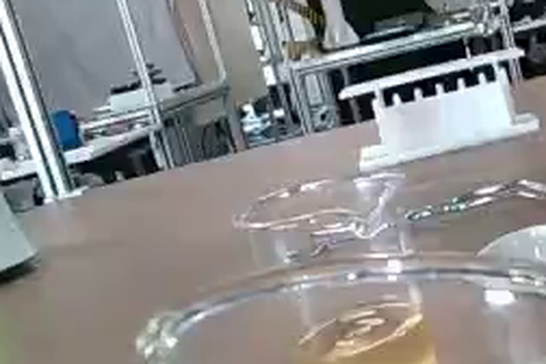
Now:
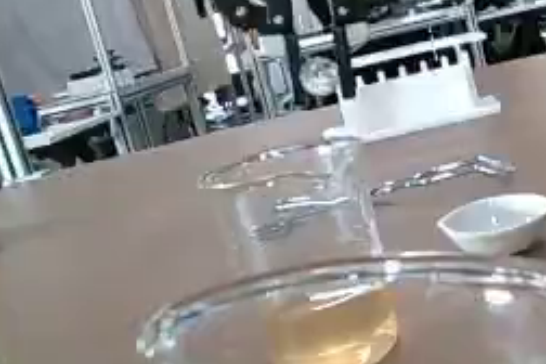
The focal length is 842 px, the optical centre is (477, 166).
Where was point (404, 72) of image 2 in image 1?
[441, 90]
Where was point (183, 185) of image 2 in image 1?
[220, 204]
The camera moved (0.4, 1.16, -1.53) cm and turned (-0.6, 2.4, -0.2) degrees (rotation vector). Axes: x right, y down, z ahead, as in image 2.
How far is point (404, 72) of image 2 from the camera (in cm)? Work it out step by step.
In image 1: (441, 90)
Lens distortion: small
With the camera's turn undone = (441, 90) rotated by (0.6, -2.4, 0.2) degrees = (406, 81)
Parallax in y = 81 - 72 = 9 px, too small to triangulate
Depth by eye: about 103.6 cm
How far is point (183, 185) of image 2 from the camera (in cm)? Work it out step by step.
In image 1: (220, 204)
Lens distortion: small
With the camera's turn undone = (220, 204) rotated by (0.6, -2.4, 0.2) degrees = (181, 195)
Parallax in y = 195 - 185 = 10 px
Pixels from centre = 195 - 166 = 29 px
Depth = (focal length * move down - pixels from centre * move ahead) / parallax = (842 * 1.16 - 29 * (-1.53)) / 10 = (976.72 - (-44.37)) / 10 = 1021.09 / 10 = 102.1 cm
